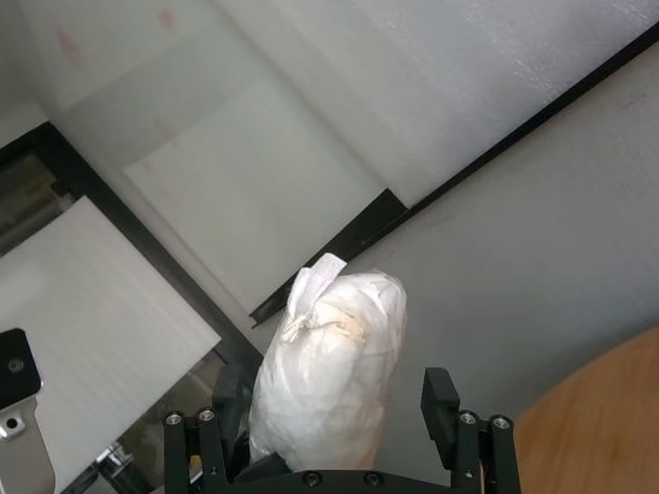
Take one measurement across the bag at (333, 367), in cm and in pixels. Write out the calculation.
Physical size ≈ 4.1 cm
Opposite edges: (267, 351), (390, 381)
Size in pixels = √((390 - 267)² + (381 - 351)²) = 127 px
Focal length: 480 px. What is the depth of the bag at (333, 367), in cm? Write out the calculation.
Depth = focal length · physical size / size in pixels = 480 · 4.1 / 127 = 15.5 cm
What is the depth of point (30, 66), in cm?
203.7
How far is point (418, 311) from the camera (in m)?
0.933
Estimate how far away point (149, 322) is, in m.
2.429
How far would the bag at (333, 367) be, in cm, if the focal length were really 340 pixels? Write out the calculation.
Depth = focal length · physical size / size in pixels = 340 · 4.1 / 127 = 11.0 cm
